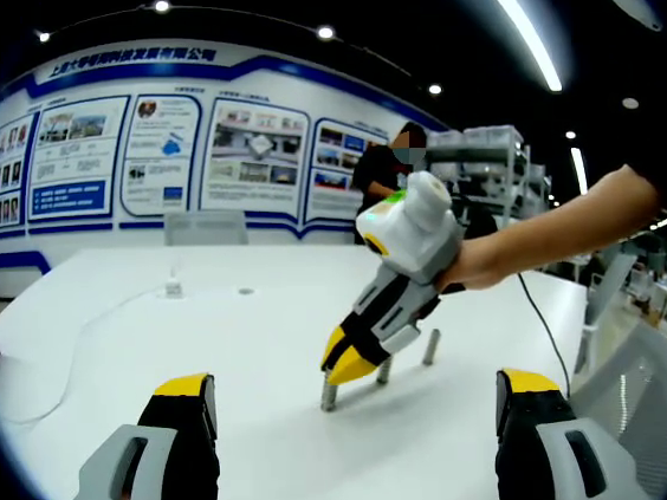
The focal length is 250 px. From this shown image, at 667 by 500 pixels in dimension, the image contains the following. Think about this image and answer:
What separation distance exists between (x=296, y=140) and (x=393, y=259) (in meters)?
2.335

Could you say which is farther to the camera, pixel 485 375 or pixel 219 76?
pixel 219 76

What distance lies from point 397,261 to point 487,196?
235.0cm

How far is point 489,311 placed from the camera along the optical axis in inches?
21.61

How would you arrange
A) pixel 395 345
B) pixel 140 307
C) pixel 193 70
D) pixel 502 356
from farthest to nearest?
pixel 193 70
pixel 140 307
pixel 502 356
pixel 395 345

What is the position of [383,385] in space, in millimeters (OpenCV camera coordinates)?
(62, 173, 280)

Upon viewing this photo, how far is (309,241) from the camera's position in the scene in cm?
256.3

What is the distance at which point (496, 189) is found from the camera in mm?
1956

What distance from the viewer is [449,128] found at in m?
3.339

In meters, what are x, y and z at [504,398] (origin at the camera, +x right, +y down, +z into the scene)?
(0.068, 0.060, 0.070)

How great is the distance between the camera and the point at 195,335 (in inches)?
13.46

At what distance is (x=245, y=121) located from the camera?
6.394 ft

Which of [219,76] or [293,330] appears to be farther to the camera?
[219,76]

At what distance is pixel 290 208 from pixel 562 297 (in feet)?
7.326

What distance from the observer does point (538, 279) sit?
995 mm

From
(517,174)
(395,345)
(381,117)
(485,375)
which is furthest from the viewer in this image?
(381,117)

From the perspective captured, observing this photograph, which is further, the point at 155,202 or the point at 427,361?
the point at 155,202

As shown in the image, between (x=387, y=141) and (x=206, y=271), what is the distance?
271.6 cm

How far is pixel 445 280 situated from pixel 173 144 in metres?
2.275

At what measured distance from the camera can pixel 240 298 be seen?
20.17 inches

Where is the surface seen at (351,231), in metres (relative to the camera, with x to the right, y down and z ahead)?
(0.204, -0.212, 2.792)

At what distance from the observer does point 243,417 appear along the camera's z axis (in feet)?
0.670

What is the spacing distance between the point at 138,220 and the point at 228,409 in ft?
7.104
